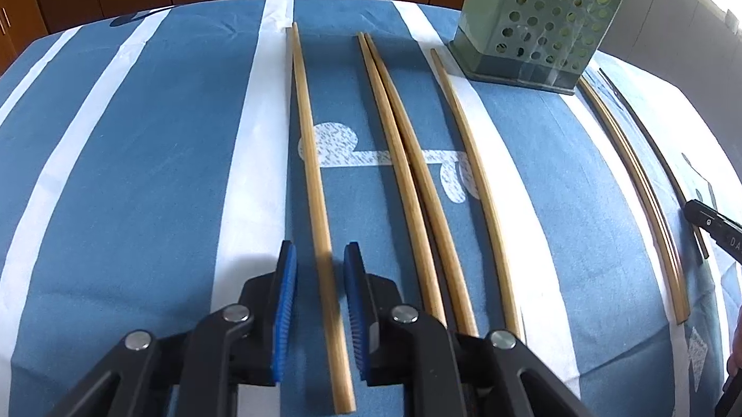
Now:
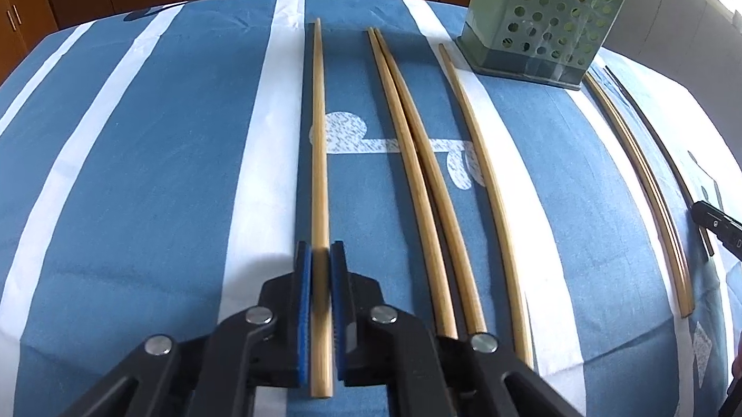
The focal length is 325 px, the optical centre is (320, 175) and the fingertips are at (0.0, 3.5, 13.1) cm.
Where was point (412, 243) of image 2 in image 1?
[405, 261]
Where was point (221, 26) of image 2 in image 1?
[207, 32]
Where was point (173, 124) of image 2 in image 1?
[158, 136]
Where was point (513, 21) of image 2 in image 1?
[508, 26]
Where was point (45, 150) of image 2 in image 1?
[31, 161]
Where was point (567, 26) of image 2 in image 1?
[562, 30]
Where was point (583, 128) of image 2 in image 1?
[578, 134]
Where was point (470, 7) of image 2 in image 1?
[463, 11]
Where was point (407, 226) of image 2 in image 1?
[399, 243]
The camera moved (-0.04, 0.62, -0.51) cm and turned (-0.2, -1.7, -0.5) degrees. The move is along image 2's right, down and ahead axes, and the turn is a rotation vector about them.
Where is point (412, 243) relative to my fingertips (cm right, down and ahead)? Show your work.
Same point in image 1: (405, 261)
Lens distortion: too large to triangulate
Depth by eye ≈ 13.1 cm
Right of the camera ≈ 3.9 cm
Down from the camera ≈ 2.9 cm
Offset = (right, down, depth) - fingertips = (3.9, 2.9, 13.1) - (0.0, 3.5, 13.1) = (3.9, -0.6, 0.0) cm
Between the fingers? maybe
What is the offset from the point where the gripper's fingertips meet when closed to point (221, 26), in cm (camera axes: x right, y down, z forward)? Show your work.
Same point in image 1: (207, 32)
Lens distortion: too large to triangulate
Depth by eye ≈ 25.0 cm
Right of the camera ≈ -8.6 cm
Down from the camera ≈ -12.9 cm
Offset = (right, down, depth) - fingertips = (-8.6, -12.9, 25.0) - (0.0, 3.5, 13.1) = (-8.6, -16.4, 11.9) cm
Between the fingers? no
